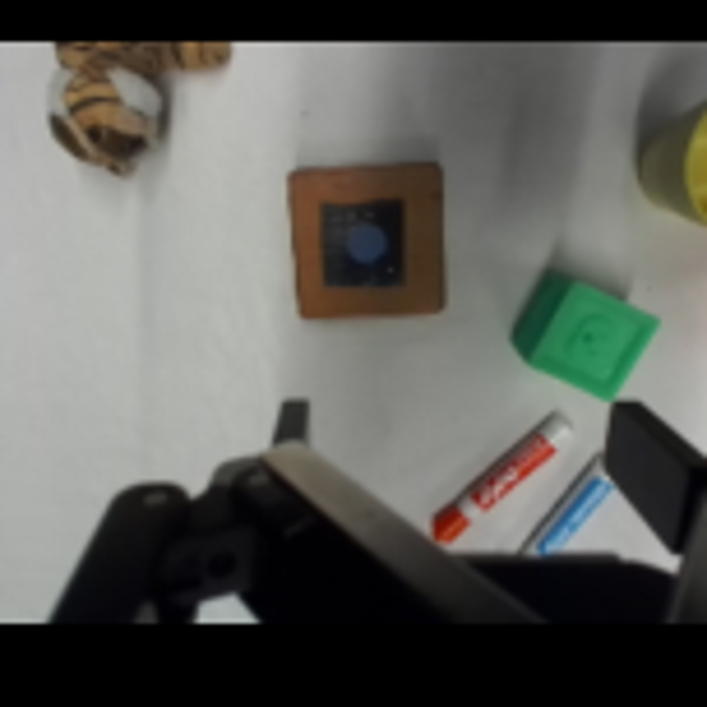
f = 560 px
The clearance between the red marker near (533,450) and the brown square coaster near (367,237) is 112 millimeters.
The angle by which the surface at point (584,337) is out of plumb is 88°.
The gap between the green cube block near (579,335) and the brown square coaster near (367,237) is 49 millimeters.
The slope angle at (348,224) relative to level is 1°.
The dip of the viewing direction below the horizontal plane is 75°.
